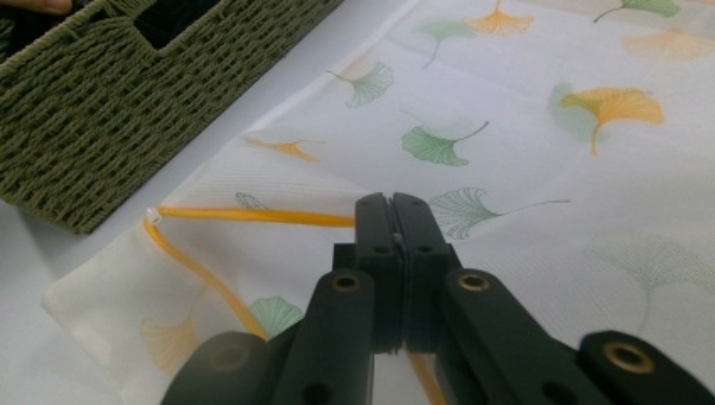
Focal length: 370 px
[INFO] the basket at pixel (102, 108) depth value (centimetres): 27.4
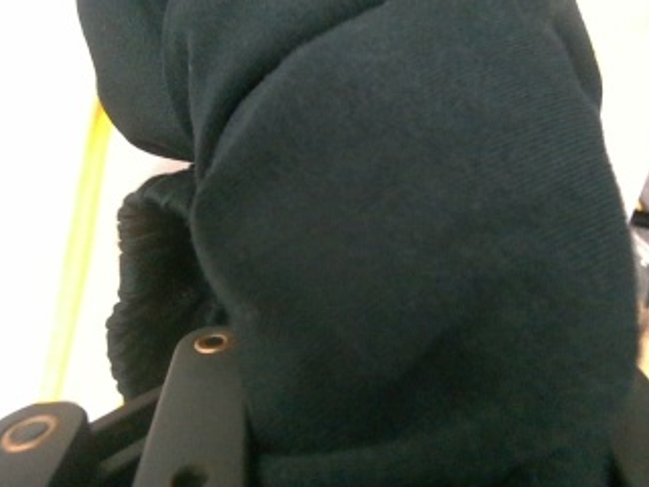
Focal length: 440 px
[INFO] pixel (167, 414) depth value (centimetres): 6.9
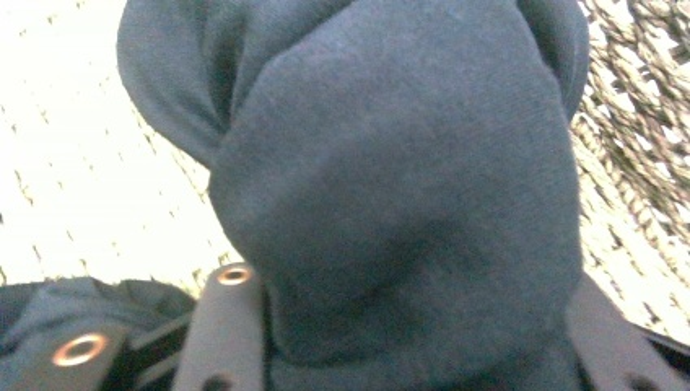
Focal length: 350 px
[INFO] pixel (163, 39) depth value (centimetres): 9.9
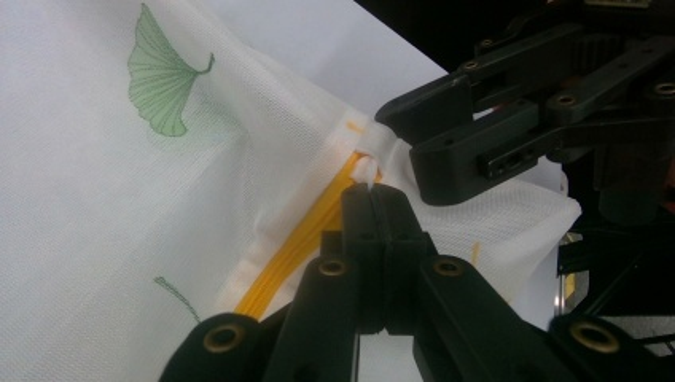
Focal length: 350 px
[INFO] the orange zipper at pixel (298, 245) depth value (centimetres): 12.4
